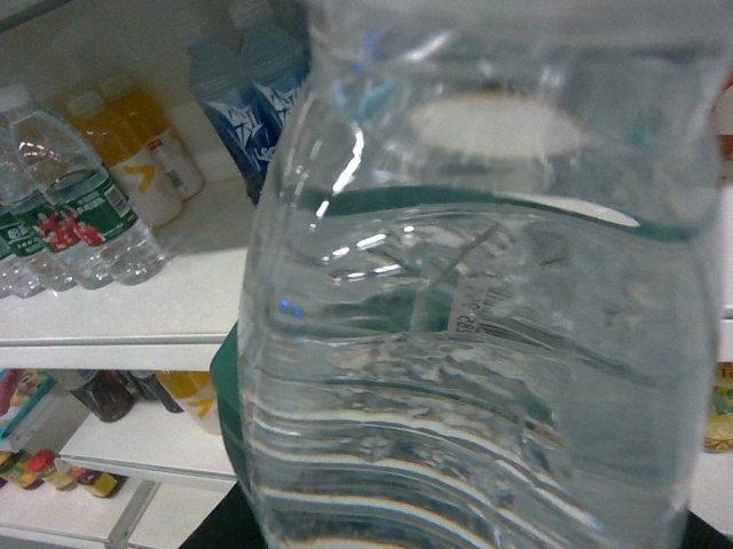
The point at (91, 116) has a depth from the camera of 0.565 metres.
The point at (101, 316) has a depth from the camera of 0.503 metres.
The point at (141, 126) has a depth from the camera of 0.615 metres.
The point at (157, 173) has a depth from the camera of 0.623 metres.
